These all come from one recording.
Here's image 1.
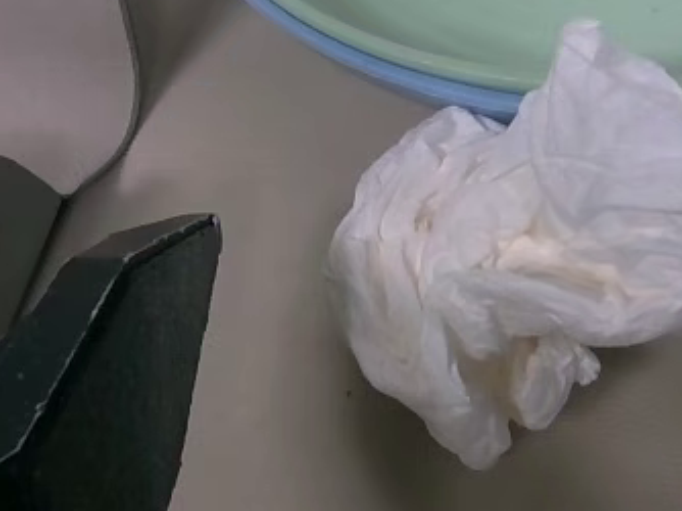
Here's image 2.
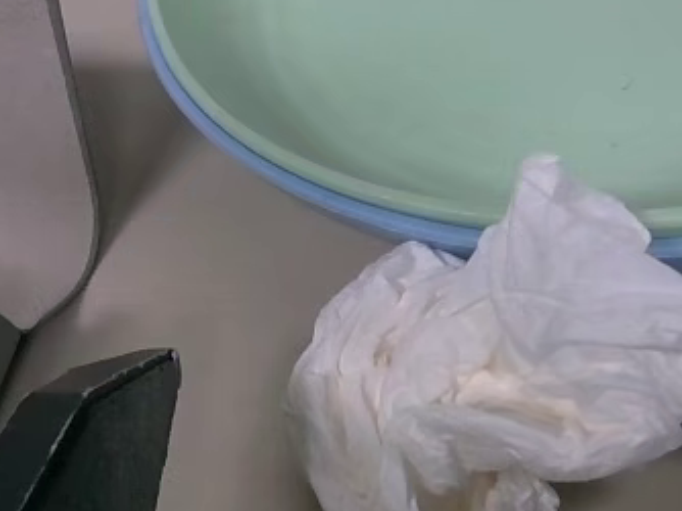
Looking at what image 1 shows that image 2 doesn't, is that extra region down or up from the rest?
down
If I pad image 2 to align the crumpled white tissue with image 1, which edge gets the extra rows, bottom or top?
bottom
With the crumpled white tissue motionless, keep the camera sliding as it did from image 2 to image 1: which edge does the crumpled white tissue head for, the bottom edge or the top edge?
the top edge
